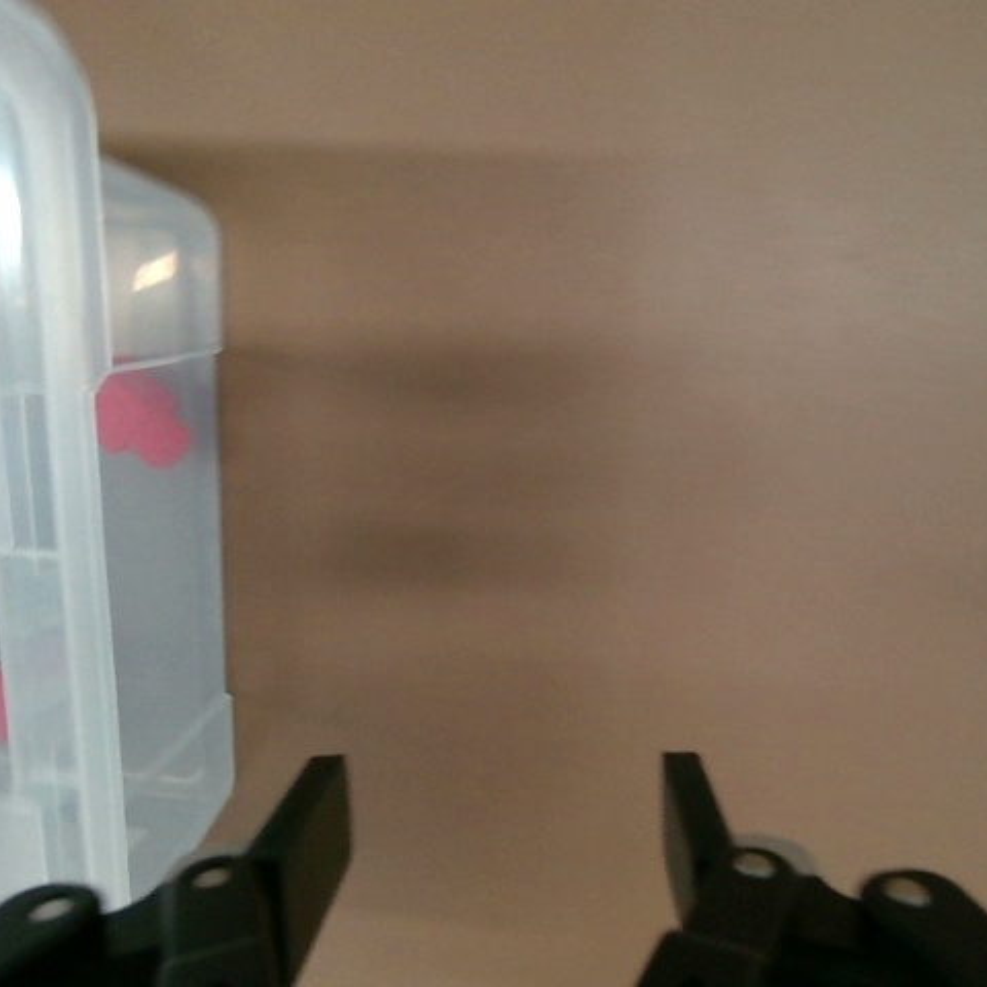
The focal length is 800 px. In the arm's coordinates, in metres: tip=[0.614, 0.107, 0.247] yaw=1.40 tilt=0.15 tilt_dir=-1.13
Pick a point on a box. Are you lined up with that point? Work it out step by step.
Box: at (64, 708)
Going straight down, the gripper lands at: (588, 520)
Error right in the picture ≈ -0.160 m
Error up in the picture ≈ -0.027 m
Picture right, in the arm's axes = (cos(yaw), sin(yaw)) = (cos(1.40), sin(1.40)) = (0.170, 0.985)
Picture up, in the arm's axes = (-sin(yaw), cos(yaw)) = (-0.985, 0.170)
Move = error right × picture right + error up × picture up = -0.160 × (0.170, 0.985) + (-0.027) × (-0.985, 0.170) = (-0.001, -0.162) m
Target = tip + move = (0.614, 0.107) + (-0.001, -0.162) = (0.613, -0.055) m
Length of the move = √((-0.001)² + (-0.162)²) = 0.162 m
Lined up (within 0.02 m)? 0.162 ≥ 0.02, so no
